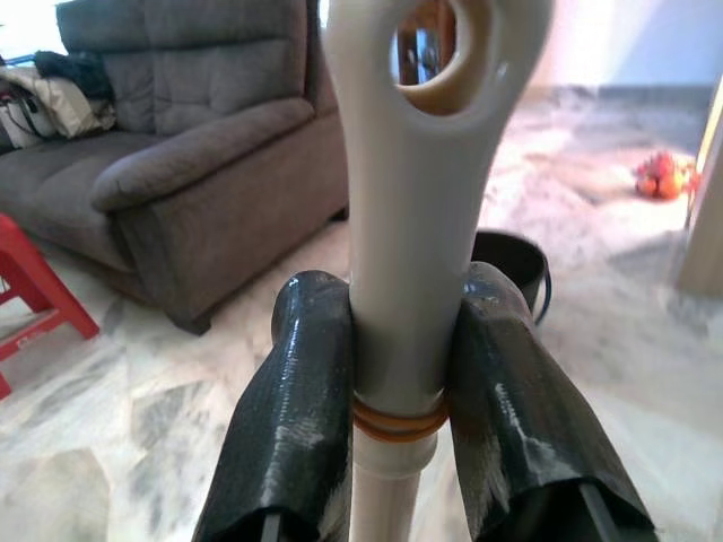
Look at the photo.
Q: Could you check if point (102, 378) is closer to the camera than 230 cm?
A: yep
Q: Checking: how far is the broom handle at (411, 226) from my camera right now?
A: 6.7 cm
Q: Say the depth of point (385, 229).
A: 6.9 cm
